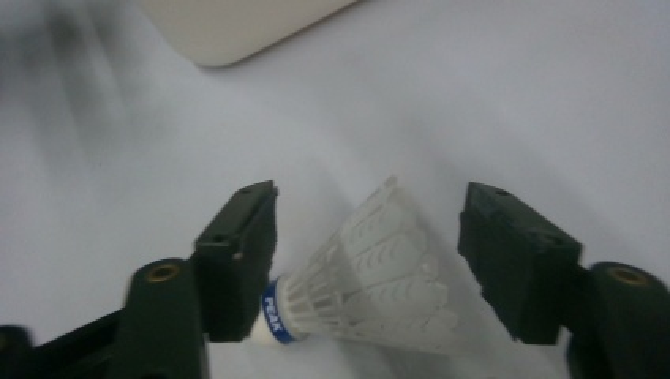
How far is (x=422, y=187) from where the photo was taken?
168 millimetres

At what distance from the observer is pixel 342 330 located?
0.373ft

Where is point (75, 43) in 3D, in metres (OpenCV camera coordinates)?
(-0.186, -0.104, 0.244)

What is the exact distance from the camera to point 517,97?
18.1 centimetres

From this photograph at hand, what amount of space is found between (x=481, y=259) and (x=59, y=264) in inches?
7.85

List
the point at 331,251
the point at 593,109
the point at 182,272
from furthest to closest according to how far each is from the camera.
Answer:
the point at 593,109, the point at 331,251, the point at 182,272

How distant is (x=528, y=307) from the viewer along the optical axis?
0.233 ft

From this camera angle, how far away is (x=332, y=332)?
0.117 meters

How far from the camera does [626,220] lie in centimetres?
15.0

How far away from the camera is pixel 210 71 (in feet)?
0.705

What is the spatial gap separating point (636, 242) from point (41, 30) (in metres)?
0.390

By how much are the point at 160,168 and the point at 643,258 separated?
9.26 inches

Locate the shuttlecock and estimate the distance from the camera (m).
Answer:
(364, 277), 0.105 m

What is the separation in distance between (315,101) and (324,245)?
0.101 metres

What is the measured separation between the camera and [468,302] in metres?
0.144

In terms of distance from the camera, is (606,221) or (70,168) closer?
(606,221)

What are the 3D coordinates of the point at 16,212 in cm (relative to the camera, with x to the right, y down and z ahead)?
(-17.8, 1.3, 19.1)

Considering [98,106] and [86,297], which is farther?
[98,106]
